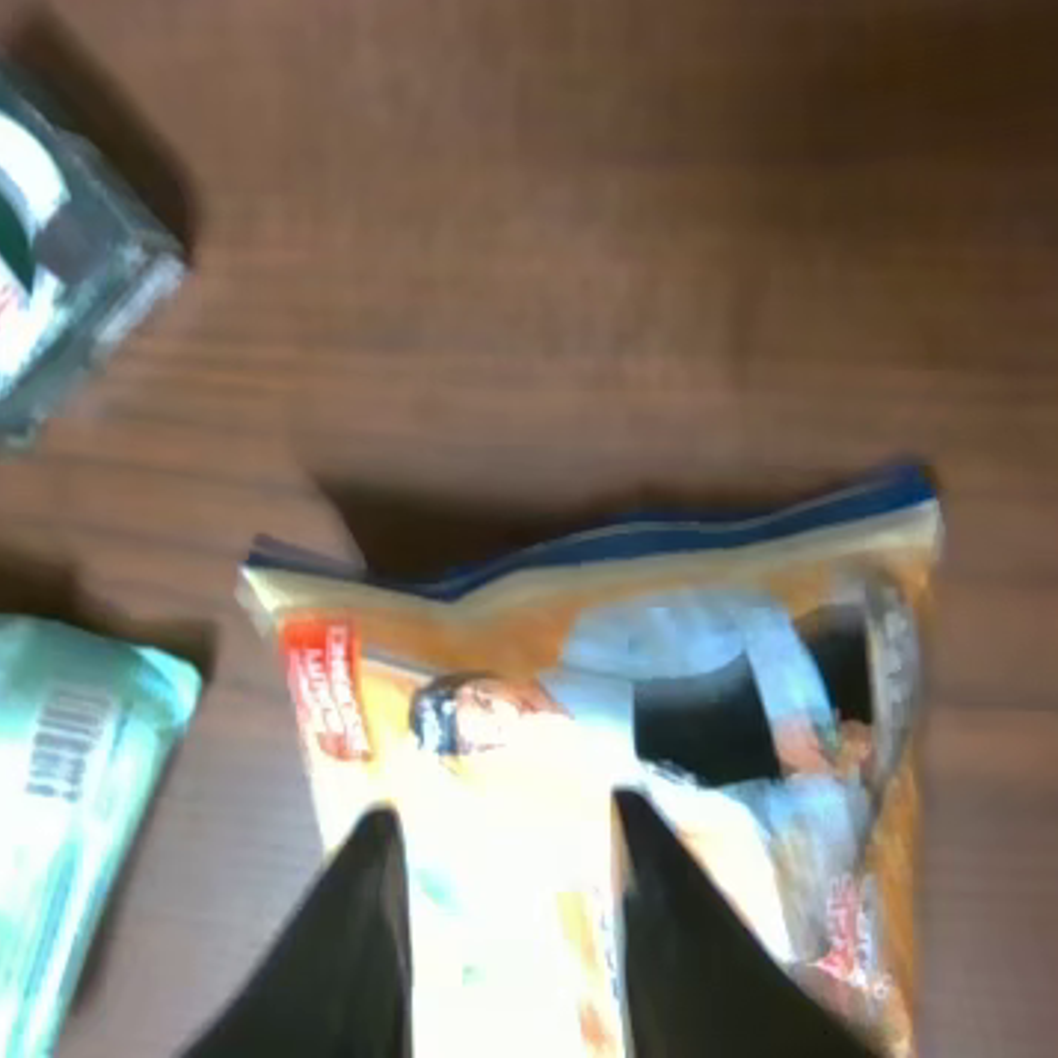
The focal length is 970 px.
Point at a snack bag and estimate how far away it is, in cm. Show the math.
Position in the image: (674, 656)
Endpoints: (311, 766), (912, 761)
Size in the image = sqrt((912 - 311)^2 + (766 - 761)^2) = 601 px
Physical size: about 11.5 cm
Depth = focal length * physical size / size in the image = 970 * 11.5 / 601 = 18.6 cm
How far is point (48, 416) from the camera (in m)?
0.22
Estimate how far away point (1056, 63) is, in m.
0.18
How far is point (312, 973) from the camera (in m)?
0.06
